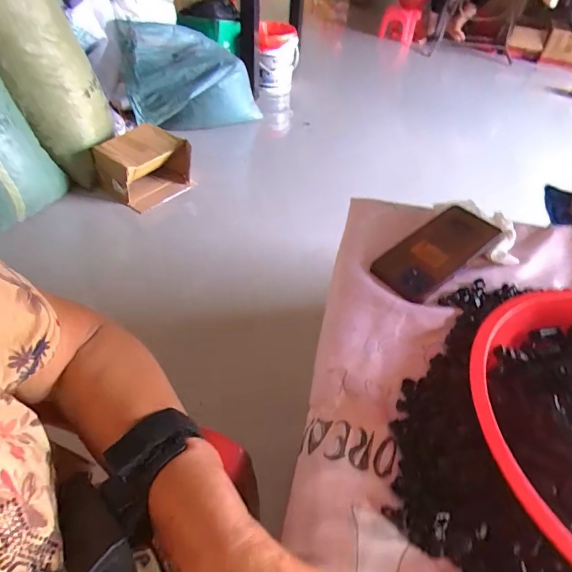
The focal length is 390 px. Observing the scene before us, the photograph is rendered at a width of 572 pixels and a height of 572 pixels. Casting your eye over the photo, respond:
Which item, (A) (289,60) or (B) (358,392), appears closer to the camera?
(B) (358,392)

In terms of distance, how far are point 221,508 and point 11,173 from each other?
3.739 ft

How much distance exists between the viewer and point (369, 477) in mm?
301

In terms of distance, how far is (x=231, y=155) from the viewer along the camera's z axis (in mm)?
1469

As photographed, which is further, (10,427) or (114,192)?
(114,192)

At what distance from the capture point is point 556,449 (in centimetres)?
24.5

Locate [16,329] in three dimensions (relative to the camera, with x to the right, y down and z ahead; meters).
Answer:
(-0.156, 0.025, 0.224)

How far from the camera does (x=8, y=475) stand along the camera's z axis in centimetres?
19.0

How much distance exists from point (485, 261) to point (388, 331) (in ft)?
0.561

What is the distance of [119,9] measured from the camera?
117.4cm

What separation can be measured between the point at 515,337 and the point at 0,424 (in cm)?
37.0

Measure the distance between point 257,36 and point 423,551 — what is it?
1.355 m

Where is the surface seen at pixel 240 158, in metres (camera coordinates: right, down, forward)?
(-0.179, -0.498, 1.504)

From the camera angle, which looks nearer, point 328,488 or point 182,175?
point 328,488

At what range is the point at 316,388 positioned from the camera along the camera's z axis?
35.5 cm

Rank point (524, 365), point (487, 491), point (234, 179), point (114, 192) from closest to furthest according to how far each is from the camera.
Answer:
point (487, 491)
point (524, 365)
point (114, 192)
point (234, 179)

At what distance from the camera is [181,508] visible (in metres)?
0.205

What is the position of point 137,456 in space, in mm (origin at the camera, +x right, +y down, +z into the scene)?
(-85, 97, 220)

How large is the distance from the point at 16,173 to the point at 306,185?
105.2 centimetres

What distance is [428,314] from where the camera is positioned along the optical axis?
412 mm

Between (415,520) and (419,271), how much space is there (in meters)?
0.251

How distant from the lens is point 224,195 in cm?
161.3

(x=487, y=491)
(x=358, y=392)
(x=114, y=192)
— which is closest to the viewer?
(x=487, y=491)
